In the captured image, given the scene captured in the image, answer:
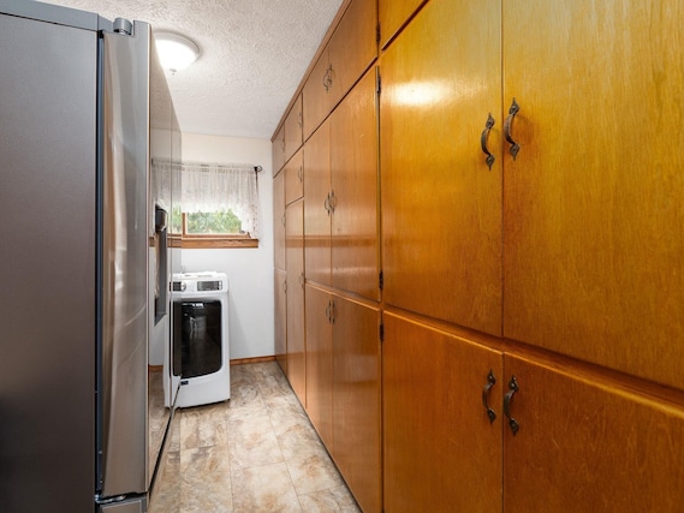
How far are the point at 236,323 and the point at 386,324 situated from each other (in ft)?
9.07

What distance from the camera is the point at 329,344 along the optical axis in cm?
201

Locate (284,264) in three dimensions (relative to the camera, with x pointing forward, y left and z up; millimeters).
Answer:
(3269, 555, -80)

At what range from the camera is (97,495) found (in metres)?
0.78

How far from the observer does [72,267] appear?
760 millimetres

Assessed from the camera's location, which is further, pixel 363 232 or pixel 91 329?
pixel 363 232

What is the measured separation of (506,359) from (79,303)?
3.25 ft

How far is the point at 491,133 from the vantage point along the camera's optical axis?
83cm

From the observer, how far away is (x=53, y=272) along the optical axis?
75cm

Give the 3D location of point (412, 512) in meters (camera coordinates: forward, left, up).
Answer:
(1.20, -0.24, -0.88)

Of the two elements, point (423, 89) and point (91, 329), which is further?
point (423, 89)

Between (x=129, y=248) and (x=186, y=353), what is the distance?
2.31 metres

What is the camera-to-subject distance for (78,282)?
2.50ft

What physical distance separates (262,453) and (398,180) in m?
1.94

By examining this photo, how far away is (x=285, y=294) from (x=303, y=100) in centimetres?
170

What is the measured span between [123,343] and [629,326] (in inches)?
39.6

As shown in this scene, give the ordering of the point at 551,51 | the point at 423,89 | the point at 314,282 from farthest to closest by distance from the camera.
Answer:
the point at 314,282 > the point at 423,89 > the point at 551,51

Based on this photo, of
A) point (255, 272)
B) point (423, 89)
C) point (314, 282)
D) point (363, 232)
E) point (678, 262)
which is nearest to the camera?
point (678, 262)

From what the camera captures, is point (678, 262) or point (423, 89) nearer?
point (678, 262)

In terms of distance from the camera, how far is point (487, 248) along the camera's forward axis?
85 cm

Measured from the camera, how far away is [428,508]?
1116mm

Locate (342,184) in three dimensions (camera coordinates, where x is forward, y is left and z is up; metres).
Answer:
(1.73, 0.00, 0.36)

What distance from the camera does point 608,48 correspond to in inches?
23.6
